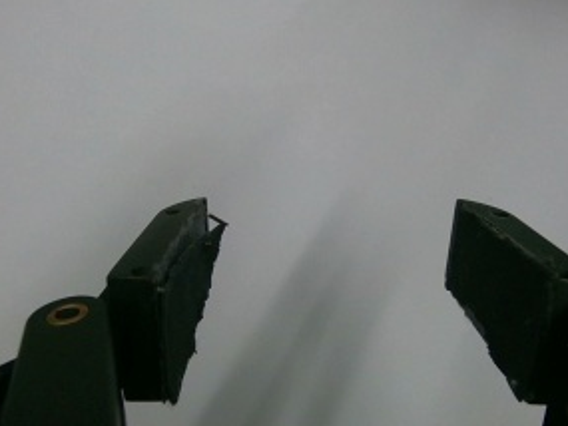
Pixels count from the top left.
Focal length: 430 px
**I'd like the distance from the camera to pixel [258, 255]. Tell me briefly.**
About 0.180 metres.

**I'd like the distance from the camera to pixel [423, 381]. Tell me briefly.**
About 0.163 metres.

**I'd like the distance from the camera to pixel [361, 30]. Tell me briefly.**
About 0.245 metres.

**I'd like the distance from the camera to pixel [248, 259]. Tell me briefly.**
About 0.179 metres.

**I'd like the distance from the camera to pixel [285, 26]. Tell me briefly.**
About 0.241 metres.

